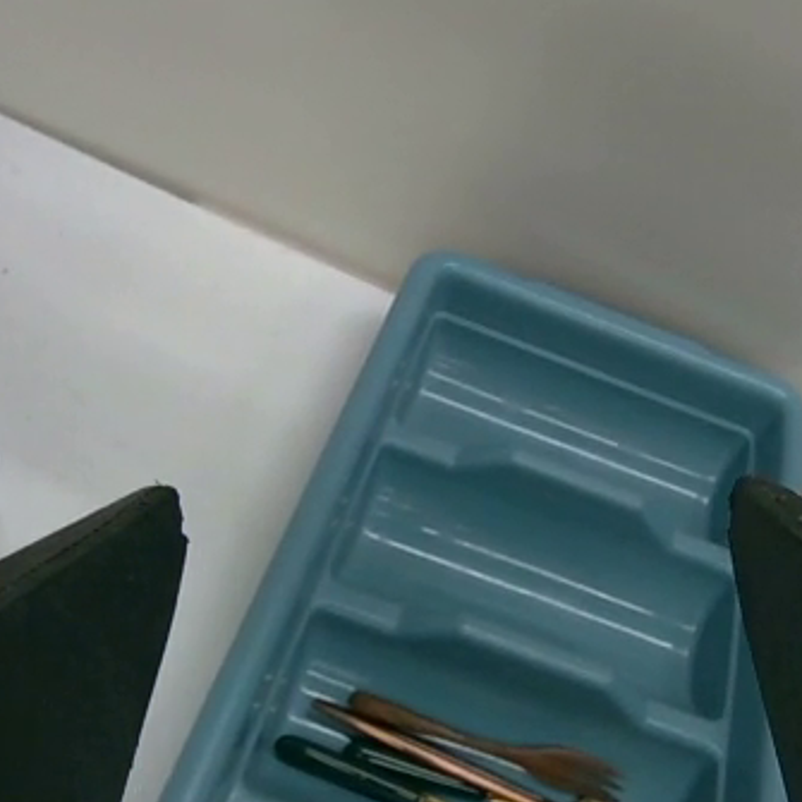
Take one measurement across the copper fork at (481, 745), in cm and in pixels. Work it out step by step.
True span ≈ 15.1 cm
Endpoints: (357, 712), (616, 782)
Span in the image = √((616 - 357)² + (782 - 712)²) = 268 px
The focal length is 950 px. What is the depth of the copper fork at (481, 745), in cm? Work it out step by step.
Distance from the camera = focal length × true span / span in the image = 950 × 15.1 / 268 = 53.5 cm
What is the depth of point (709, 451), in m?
0.685
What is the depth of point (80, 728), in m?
0.111
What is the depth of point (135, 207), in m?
0.731
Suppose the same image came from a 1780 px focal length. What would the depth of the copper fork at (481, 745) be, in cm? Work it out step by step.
Distance from the camera = focal length × true span / span in the image = 1780 × 15.1 / 268 = 100.3 cm
